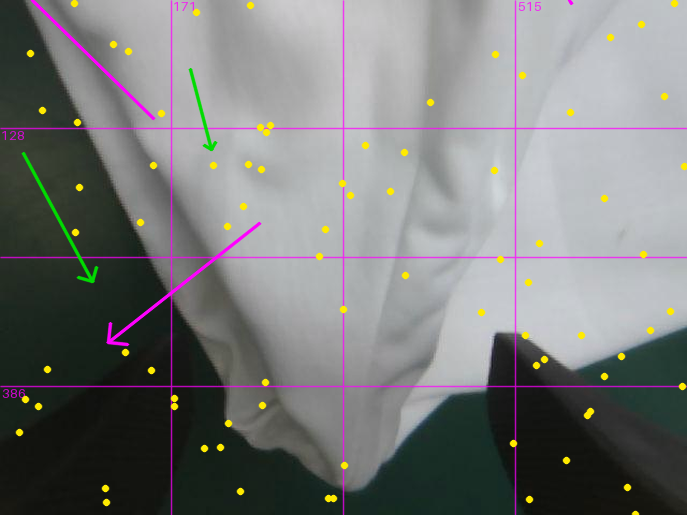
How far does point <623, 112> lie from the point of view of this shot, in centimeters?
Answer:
16
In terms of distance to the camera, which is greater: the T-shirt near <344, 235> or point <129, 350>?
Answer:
point <129, 350>
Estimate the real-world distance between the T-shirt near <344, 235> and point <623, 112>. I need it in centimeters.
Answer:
10
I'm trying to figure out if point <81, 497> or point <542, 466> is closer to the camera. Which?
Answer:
point <81, 497>
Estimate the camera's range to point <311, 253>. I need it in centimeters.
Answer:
13
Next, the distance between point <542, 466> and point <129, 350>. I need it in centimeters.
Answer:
12
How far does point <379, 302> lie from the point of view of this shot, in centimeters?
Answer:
13
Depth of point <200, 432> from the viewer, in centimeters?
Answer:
17
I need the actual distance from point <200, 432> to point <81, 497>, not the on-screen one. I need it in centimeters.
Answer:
11
